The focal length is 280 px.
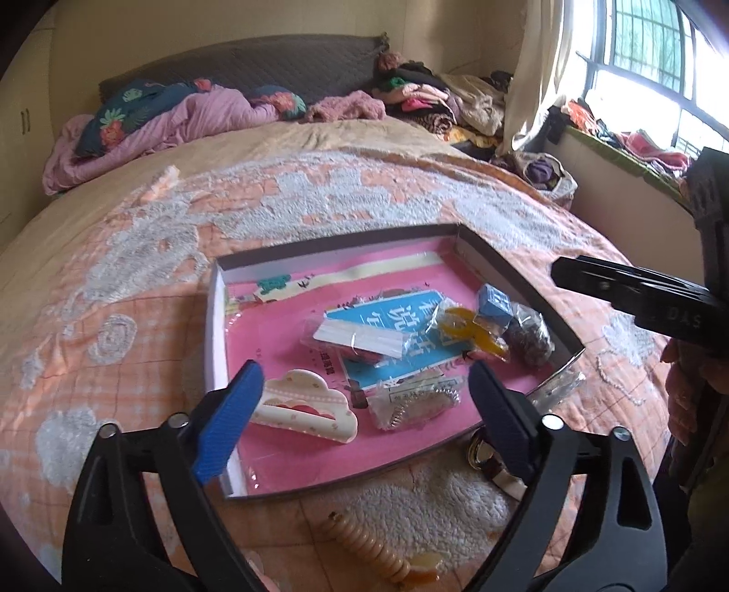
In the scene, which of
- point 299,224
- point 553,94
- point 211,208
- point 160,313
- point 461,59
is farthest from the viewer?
point 461,59

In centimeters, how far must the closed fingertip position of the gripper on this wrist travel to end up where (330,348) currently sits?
10.3

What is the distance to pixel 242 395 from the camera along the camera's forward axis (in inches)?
3.51

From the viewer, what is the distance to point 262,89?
1.108 metres

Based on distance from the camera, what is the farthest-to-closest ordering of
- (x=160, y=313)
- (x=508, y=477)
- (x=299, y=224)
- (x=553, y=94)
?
(x=553, y=94) → (x=299, y=224) → (x=160, y=313) → (x=508, y=477)

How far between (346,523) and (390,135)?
1.135 m

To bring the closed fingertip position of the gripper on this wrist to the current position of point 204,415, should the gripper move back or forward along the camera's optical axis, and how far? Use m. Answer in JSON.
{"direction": "back", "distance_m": 0.061}

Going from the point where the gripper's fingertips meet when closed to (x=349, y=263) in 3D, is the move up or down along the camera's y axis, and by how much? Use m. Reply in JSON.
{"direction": "up", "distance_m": 0.065}

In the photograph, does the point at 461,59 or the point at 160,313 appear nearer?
the point at 160,313

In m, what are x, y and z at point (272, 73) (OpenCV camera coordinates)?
(-0.595, -1.413, 1.355)

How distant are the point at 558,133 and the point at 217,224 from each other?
2.031 metres

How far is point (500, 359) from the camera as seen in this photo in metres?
0.226

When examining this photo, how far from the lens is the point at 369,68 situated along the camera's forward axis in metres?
1.512

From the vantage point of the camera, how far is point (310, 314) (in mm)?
255

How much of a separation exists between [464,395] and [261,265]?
231 mm

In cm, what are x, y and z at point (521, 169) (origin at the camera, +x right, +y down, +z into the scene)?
(88.0, -67.4, 128.5)

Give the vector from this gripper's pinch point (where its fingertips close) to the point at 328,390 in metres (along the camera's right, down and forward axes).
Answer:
(-0.022, 0.030, 0.041)

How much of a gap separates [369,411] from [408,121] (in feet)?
5.362

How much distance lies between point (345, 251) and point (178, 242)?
0.821 ft

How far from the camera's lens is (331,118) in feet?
3.792

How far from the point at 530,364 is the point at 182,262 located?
1.322ft

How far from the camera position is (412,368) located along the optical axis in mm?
219

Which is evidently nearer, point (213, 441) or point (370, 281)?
point (213, 441)

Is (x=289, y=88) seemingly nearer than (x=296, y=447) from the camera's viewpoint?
No

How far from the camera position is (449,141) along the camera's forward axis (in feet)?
4.681

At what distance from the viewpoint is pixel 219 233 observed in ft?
1.171

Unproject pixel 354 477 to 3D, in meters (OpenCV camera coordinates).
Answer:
(-0.005, 0.099, 0.126)
